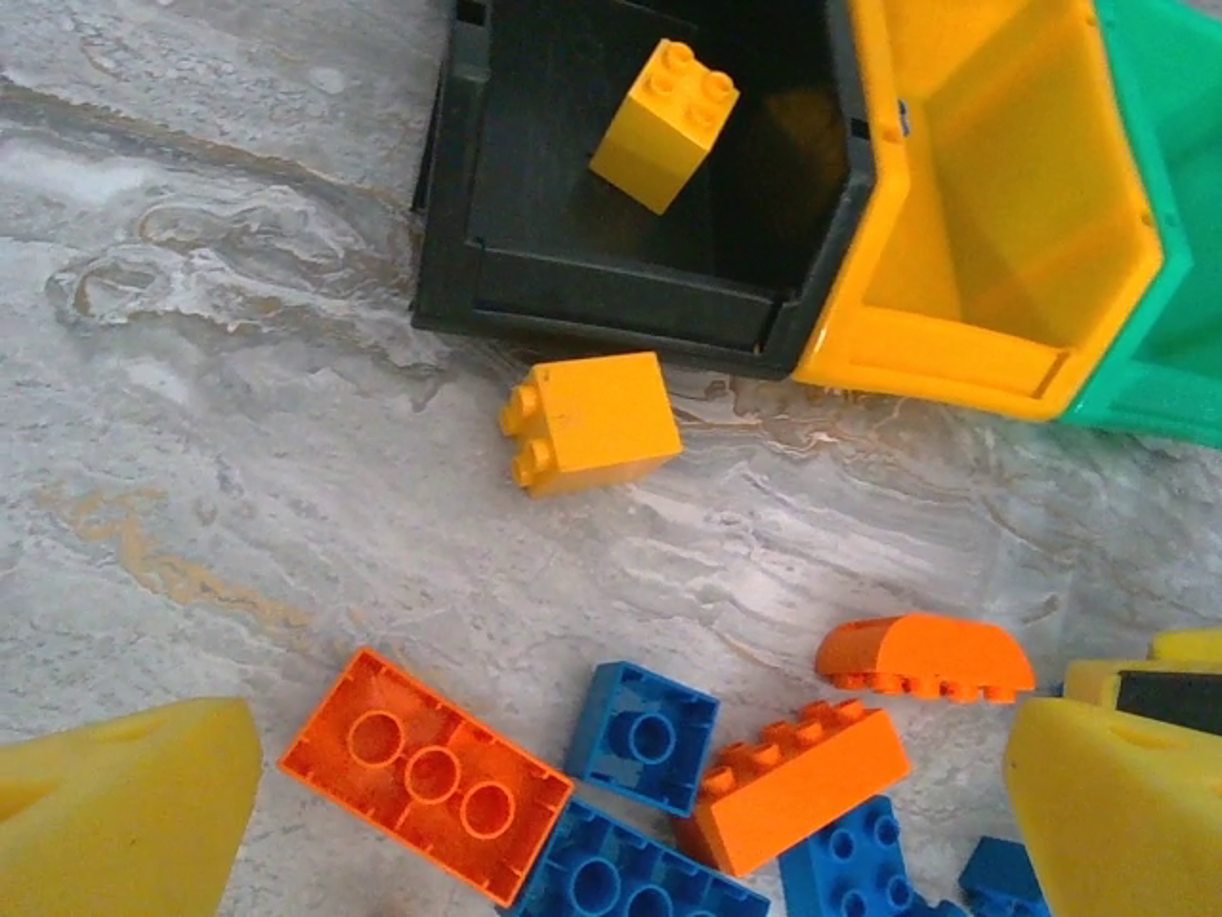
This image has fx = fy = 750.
### Does the yellow lego at (673, 115) measure narrower than 2 cm? (yes/no)
no

### Going from the yellow lego at (673, 115) to the black container at (541, 253), what are the camera-frame left/right, up/down and forward/back distances?
left by 3.8 cm / down by 5.5 cm / back by 3.7 cm

### What 3D move in camera directions (left/right, up/down, forward/back) takes the yellow lego at (673, 115) to the position of the blue brick at (642, 734)?
left by 1.1 cm / down by 18.7 cm / back by 3.2 cm

